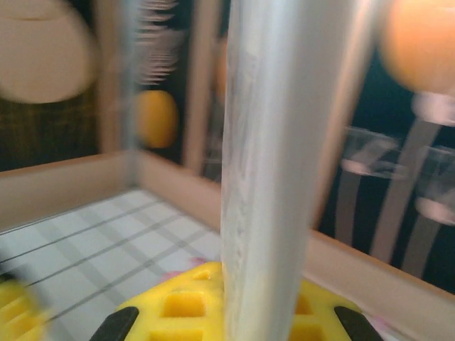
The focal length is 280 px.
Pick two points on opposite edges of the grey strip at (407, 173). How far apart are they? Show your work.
True size ≈ 27.0 cm
Edge pixels: (376, 257), (427, 122)
Size in pixels = √((427 - 376)² + (257 - 122)²) = 144 px
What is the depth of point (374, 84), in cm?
48.8
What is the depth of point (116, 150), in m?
0.913
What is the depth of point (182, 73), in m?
0.753
